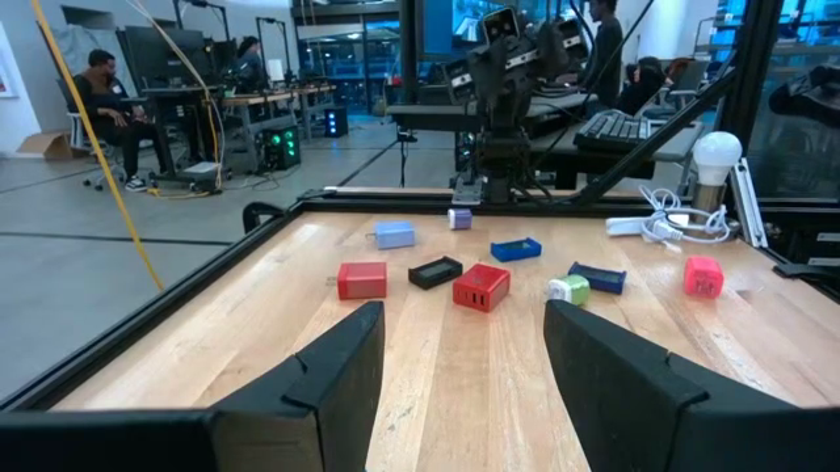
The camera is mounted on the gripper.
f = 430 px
A grasp on the red block at <482, 286> requires a jaw opening of about 2.3 inches.
Measured from the camera, the farther of the pink plug-in charger at <704, 273> and the pale blue block at <395, 231> is the pale blue block.
